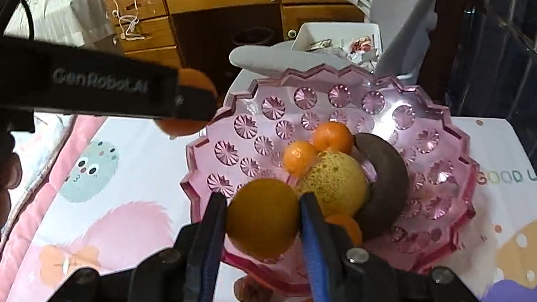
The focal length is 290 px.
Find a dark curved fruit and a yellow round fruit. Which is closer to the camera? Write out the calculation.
Dark curved fruit: pixel (387, 197), depth ≈ 23.4 cm
Yellow round fruit: pixel (264, 210), depth ≈ 11.0 cm
Compare the depths: 11.0 < 23.4
Closer to the camera: yellow round fruit
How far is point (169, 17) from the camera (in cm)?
116.0
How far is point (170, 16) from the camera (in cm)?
116.0
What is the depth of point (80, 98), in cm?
6.9
